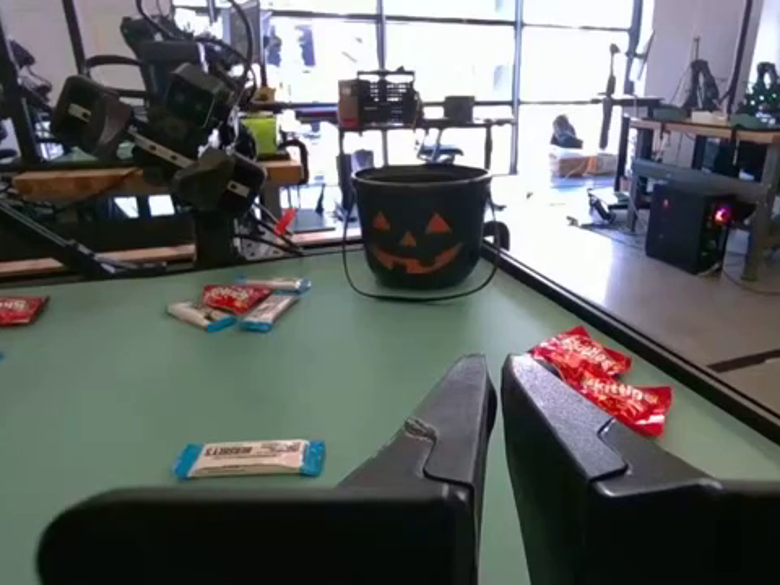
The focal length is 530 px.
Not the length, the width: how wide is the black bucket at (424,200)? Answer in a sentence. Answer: The span of the black bucket at (424,200) from edge to edge is 13.8 cm.
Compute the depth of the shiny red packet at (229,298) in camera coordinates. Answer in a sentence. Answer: In camera coordinates, the shiny red packet at (229,298) has a depth of 57.8 cm.
